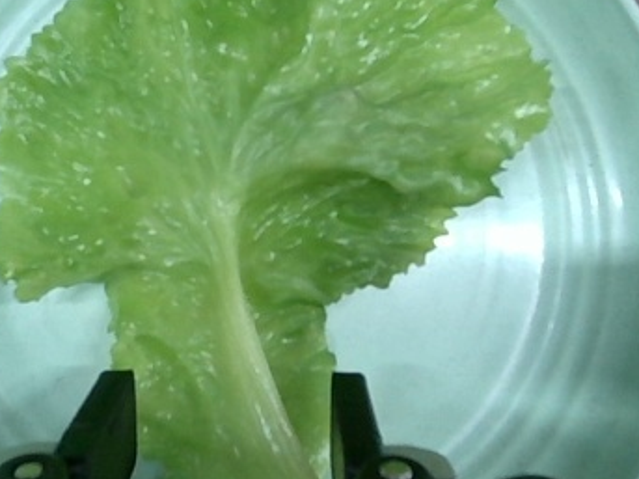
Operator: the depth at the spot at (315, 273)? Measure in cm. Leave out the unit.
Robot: 16.7
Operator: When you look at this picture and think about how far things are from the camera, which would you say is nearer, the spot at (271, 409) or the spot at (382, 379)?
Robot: spot at (271, 409)
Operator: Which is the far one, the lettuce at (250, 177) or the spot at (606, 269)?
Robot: spot at (606, 269)
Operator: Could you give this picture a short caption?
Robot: A frilly green leaf within reach
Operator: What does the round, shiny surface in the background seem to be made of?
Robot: Smooth plastic or glazed ceramic
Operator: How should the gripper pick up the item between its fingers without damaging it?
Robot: Gently, with a light pinch near the stem
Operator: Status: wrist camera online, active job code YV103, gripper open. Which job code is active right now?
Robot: YV103
